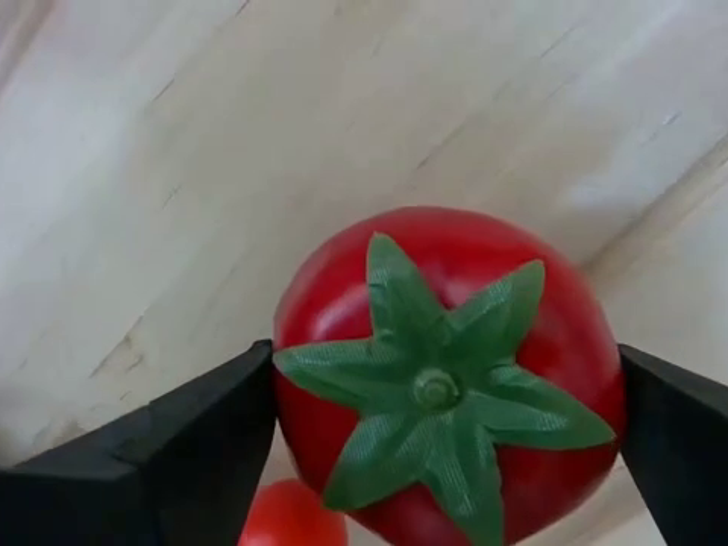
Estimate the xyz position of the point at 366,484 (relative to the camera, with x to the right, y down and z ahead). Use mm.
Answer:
(0, 33, 76)

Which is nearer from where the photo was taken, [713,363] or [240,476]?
[240,476]

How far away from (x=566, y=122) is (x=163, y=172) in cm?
10.1

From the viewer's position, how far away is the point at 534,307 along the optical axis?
73 millimetres

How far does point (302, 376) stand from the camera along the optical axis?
0.079 metres

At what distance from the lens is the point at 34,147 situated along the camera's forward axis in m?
0.133

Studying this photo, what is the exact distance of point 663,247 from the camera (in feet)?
0.387

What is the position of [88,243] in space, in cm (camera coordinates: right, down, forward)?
(-7.4, -0.8, 13.8)

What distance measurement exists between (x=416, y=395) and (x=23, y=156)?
0.124 meters

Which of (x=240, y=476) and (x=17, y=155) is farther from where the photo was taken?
(x=17, y=155)

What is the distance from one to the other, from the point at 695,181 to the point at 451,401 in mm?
88

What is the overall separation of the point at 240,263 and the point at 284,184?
2.5 cm

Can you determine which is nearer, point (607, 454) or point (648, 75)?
point (607, 454)

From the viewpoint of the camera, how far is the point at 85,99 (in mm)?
128

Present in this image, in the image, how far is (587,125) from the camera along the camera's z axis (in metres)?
0.113

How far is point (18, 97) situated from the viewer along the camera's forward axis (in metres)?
0.130

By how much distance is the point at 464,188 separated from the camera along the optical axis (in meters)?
0.121

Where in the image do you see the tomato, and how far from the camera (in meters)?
(449, 372), 0.074 meters
